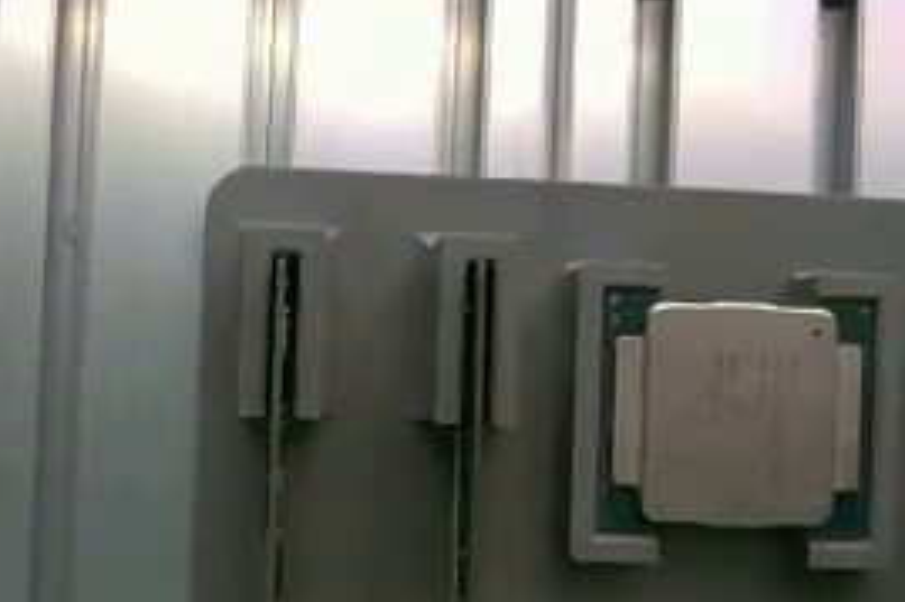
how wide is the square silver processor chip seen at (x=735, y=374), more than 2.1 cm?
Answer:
yep
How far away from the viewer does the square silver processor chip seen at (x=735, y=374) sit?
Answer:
0.256 m
